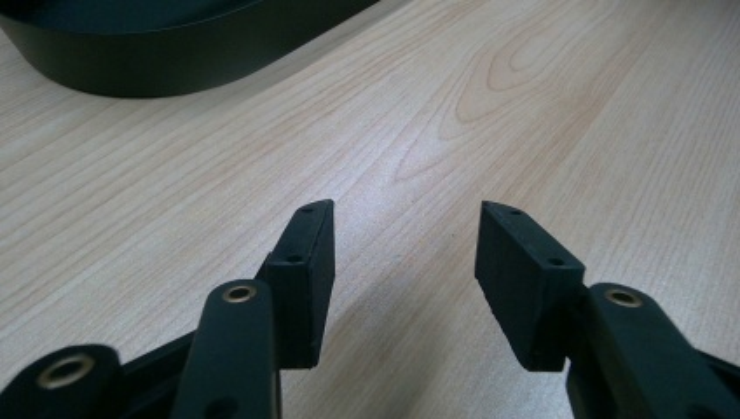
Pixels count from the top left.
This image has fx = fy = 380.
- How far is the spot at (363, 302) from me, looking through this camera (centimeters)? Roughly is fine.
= 12
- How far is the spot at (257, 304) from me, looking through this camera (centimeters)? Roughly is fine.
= 6
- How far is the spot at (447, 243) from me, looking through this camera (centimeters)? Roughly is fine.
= 13
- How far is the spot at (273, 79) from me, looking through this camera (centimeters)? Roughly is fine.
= 18
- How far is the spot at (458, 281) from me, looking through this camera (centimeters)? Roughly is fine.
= 13
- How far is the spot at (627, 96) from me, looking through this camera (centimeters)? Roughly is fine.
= 18
